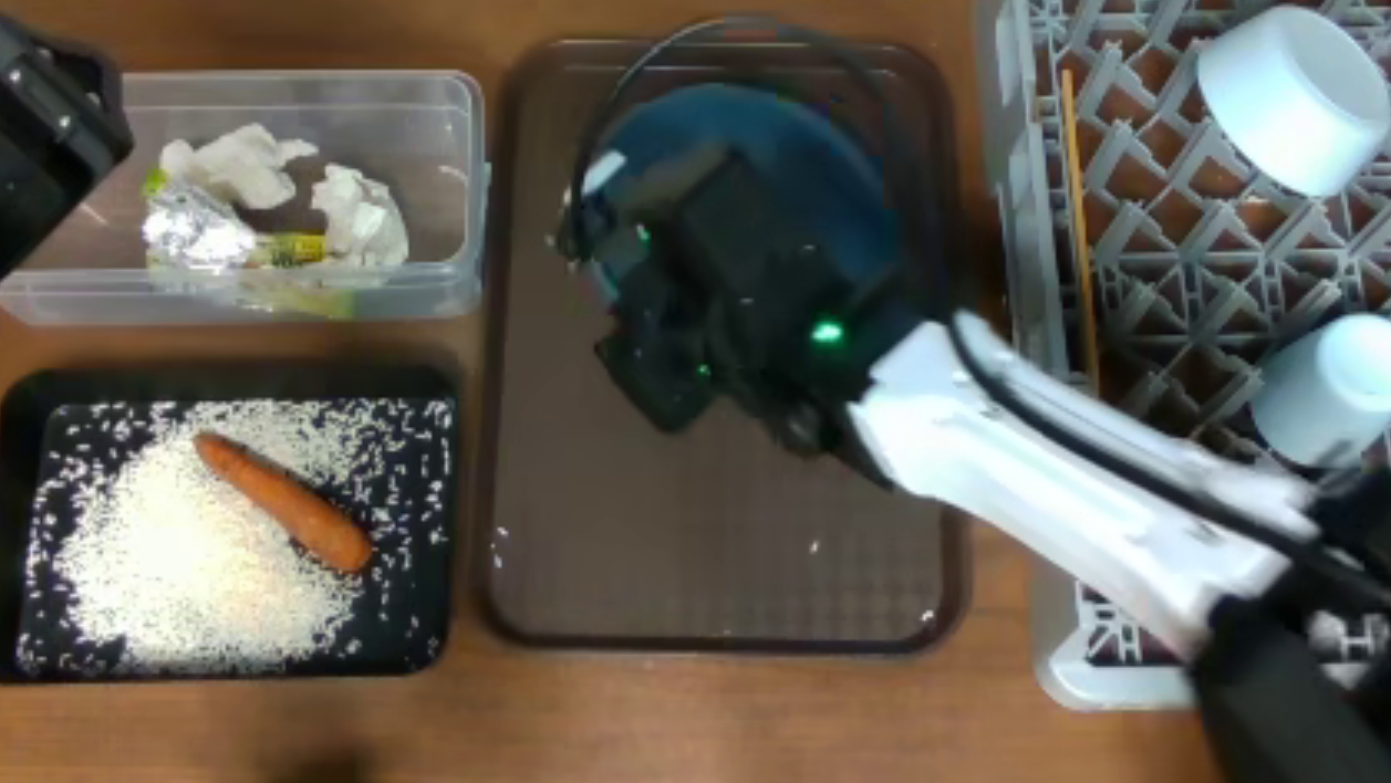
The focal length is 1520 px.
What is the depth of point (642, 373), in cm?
77.1
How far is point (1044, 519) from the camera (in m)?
0.533
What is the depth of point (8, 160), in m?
0.491
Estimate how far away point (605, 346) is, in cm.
76.0
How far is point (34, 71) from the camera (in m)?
0.498
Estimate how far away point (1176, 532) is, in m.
0.487
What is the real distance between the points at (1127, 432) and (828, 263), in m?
0.180
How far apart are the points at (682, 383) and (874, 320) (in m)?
0.180
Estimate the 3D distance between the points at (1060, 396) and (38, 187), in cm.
36.0
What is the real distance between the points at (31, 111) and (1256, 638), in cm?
42.2
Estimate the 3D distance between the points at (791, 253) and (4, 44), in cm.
32.3
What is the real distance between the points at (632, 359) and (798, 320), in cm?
12.7
